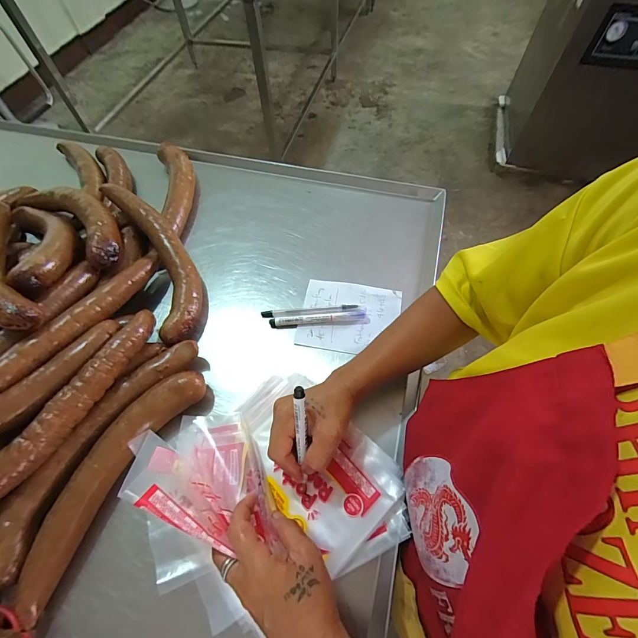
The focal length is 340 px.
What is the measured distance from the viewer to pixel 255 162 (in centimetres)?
64.2

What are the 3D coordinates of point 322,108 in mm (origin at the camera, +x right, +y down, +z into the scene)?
(26, -1427, 2279)

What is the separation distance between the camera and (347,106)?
7.872ft

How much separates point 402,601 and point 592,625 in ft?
0.844

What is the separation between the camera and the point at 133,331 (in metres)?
0.411

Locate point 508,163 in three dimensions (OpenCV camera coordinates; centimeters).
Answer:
(112.3, -92.0, 198.8)

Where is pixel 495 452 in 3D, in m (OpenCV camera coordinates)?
(0.109, 0.083, 0.208)

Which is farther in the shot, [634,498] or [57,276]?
[57,276]

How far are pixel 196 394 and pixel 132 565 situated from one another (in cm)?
17.5

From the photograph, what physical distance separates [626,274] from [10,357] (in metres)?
0.547

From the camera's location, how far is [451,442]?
0.862 feet

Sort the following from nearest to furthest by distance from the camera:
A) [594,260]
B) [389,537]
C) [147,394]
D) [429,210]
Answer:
[594,260] < [389,537] < [147,394] < [429,210]

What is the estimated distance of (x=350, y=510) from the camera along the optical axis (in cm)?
34.0

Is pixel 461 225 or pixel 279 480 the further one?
pixel 461 225

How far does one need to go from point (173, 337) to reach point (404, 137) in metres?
2.293

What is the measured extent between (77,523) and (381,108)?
2.780m

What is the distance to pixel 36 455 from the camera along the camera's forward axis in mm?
337

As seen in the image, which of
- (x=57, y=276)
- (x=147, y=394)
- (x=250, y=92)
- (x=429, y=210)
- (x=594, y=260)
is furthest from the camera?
(x=250, y=92)

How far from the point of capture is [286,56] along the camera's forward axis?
230.1 cm

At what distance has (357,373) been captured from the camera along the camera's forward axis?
35.5cm

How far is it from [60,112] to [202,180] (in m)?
2.216

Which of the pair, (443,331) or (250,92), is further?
(250,92)

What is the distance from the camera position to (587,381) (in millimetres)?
175
